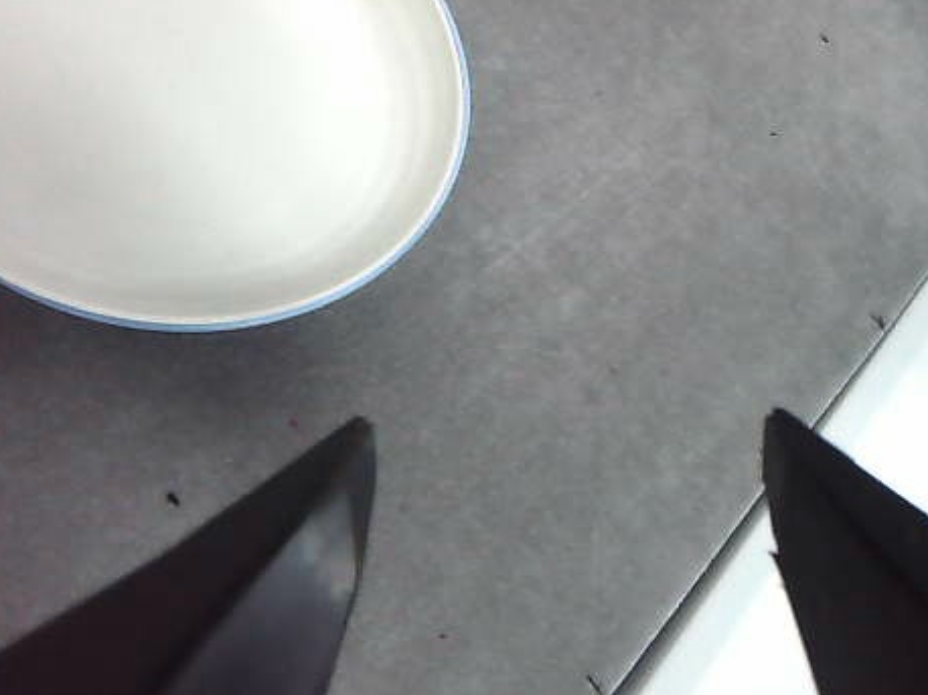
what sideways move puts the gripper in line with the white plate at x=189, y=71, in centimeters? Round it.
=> Left 14 cm.
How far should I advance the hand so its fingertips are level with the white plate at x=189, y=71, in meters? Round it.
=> About 0.22 m.
